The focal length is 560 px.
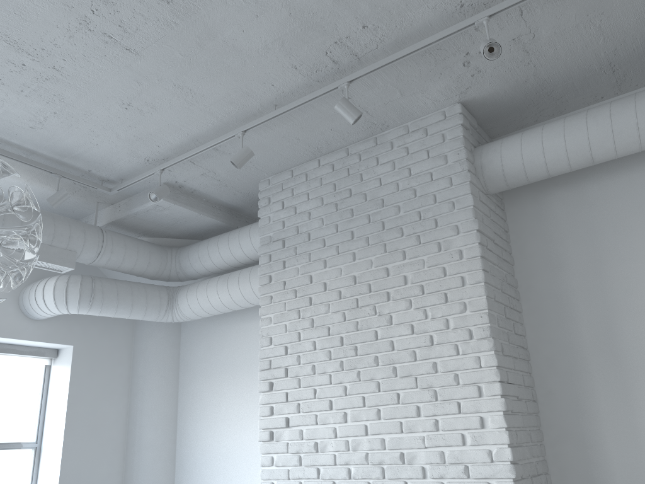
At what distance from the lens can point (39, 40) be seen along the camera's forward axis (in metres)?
2.77

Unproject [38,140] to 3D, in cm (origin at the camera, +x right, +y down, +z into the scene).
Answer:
(-186, -66, 365)

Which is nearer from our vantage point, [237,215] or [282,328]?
[282,328]

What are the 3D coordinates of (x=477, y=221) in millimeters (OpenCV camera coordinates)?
(874, -116, 3158)

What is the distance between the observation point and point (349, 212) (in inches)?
146

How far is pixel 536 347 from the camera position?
11.0ft

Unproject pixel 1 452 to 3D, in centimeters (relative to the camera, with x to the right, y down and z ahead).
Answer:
(-1294, 847, 2253)

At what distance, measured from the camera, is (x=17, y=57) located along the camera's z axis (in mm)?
2873

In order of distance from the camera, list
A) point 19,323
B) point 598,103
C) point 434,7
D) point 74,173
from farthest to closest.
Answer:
1. point 19,323
2. point 74,173
3. point 598,103
4. point 434,7

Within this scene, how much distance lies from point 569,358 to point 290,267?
1.86 metres

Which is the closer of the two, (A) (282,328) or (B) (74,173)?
(A) (282,328)

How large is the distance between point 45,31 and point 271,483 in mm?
2870

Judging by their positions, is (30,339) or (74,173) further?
(30,339)

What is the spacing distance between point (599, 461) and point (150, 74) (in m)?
3.22

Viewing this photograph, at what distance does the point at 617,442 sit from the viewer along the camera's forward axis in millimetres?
2996

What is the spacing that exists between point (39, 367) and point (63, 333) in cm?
2402

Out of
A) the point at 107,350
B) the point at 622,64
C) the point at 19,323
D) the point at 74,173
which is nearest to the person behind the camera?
the point at 622,64

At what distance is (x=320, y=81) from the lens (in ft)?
10.4

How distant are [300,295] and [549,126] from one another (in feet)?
6.12

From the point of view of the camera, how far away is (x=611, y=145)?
2993 mm

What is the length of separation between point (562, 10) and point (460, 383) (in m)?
1.95

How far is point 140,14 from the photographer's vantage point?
8.64 ft

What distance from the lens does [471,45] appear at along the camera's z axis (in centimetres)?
294
